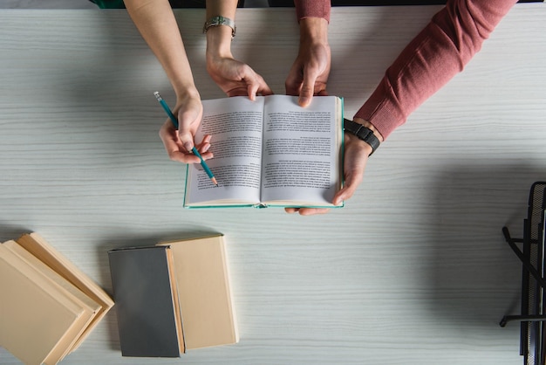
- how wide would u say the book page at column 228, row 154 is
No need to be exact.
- roughly 12 cm
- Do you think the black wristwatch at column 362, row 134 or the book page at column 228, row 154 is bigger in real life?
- the book page
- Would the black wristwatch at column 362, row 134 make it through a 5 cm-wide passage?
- yes
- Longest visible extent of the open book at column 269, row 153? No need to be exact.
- roughly 28 cm
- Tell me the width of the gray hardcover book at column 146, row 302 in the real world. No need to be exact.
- roughly 12 cm
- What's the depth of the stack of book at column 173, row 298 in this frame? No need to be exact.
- roughly 102 cm
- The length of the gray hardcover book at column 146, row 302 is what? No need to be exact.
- roughly 21 cm
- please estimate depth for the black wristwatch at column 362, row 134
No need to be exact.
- roughly 102 cm
